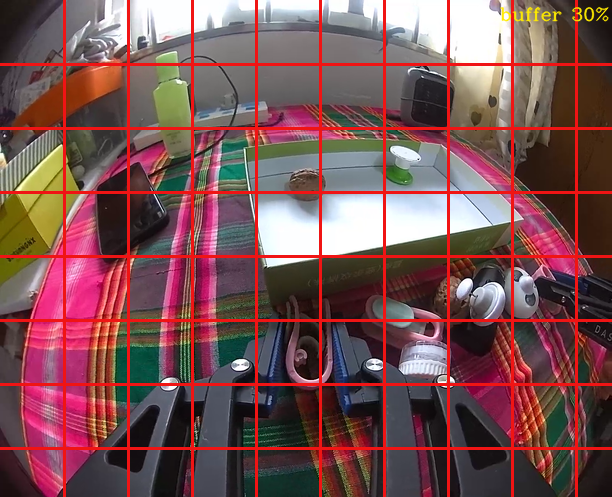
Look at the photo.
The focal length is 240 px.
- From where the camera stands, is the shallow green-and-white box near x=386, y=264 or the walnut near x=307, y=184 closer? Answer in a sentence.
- The shallow green-and-white box is nearer.
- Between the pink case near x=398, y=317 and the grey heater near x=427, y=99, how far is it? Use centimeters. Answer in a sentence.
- I'd say 45.2 cm.
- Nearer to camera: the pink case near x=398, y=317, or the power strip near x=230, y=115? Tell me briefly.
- Going with the pink case.
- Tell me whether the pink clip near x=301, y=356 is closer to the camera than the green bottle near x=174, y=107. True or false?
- True.
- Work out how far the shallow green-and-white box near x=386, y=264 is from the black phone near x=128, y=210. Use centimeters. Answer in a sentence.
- My estimate is 23.2 cm.
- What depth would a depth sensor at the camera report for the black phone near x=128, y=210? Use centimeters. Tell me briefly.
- 18.0 cm from the camera.
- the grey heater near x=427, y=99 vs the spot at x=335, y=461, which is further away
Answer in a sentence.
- The grey heater near x=427, y=99 lies farther out.
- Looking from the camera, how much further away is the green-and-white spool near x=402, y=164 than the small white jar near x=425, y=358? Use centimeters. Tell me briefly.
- Around 11.8 cm, I think.
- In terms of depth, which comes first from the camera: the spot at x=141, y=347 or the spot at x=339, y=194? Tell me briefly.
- Closer: the spot at x=141, y=347
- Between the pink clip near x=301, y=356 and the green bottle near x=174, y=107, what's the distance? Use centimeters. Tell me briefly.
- roughly 31.4 cm
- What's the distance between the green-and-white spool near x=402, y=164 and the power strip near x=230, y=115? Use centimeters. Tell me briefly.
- Roughly 29.1 cm.
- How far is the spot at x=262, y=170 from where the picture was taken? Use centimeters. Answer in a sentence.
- Its depth is about 21.7 cm.
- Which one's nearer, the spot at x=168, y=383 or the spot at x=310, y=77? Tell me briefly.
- The spot at x=168, y=383.
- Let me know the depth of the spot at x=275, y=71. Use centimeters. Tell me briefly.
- 42.7 cm.
